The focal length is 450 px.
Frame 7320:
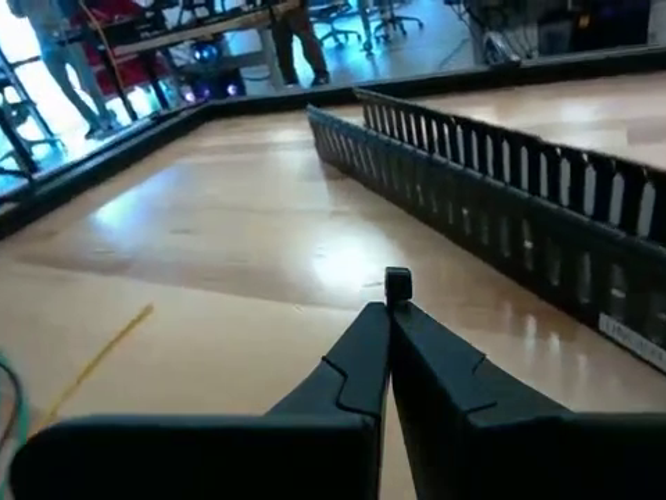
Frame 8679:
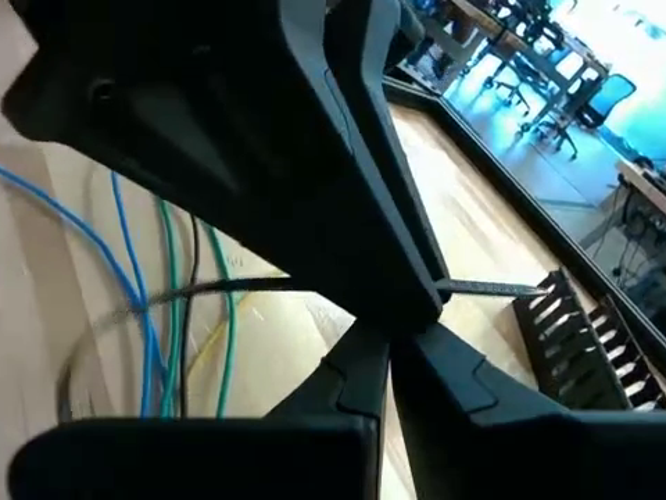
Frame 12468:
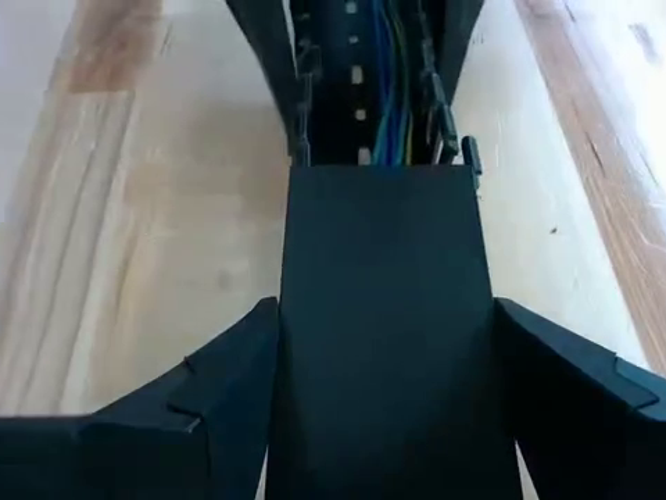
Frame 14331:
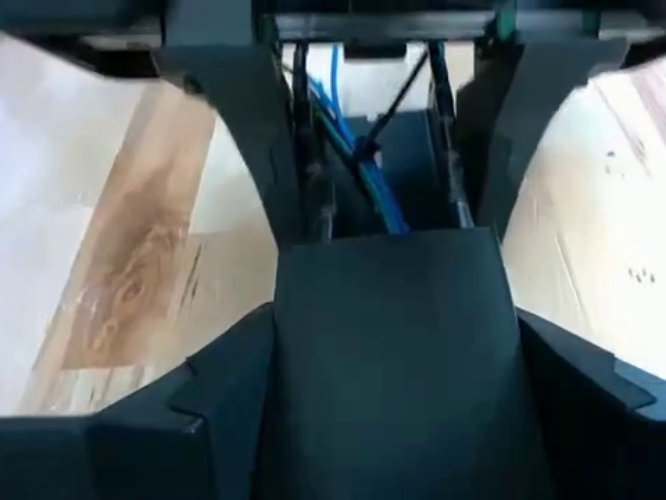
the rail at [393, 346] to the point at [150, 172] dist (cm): 14.9
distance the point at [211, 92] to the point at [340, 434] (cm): 8.2
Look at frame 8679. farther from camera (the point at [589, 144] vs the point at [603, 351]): point at [589, 144]
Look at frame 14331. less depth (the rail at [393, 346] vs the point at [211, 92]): rail at [393, 346]
